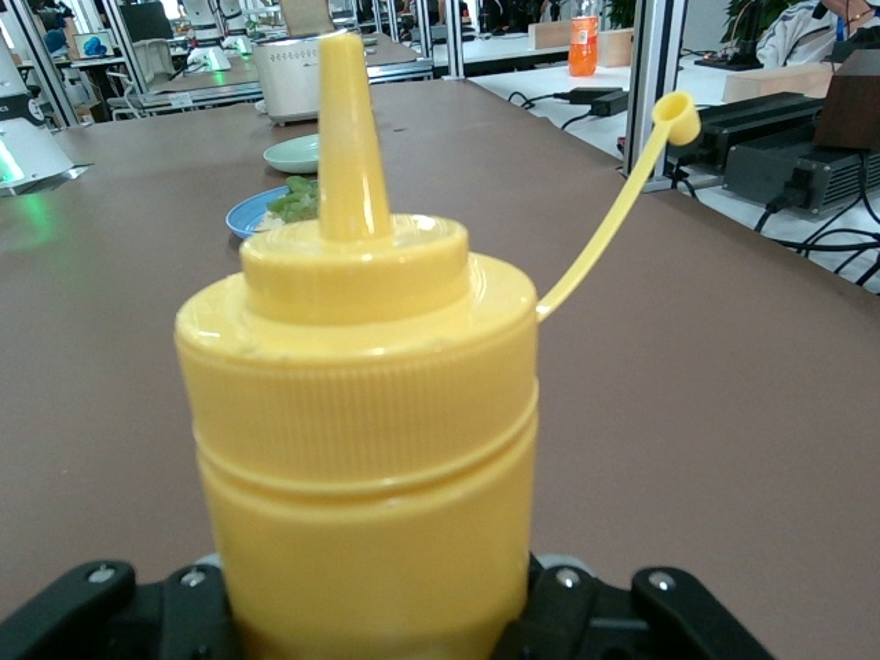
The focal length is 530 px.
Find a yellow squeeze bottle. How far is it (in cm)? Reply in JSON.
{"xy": [359, 367], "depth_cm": 6.2}
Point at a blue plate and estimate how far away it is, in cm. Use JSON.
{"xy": [245, 213], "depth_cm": 67.0}
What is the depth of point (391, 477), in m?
0.067
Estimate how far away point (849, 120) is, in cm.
54.8
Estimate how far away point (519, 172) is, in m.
0.785
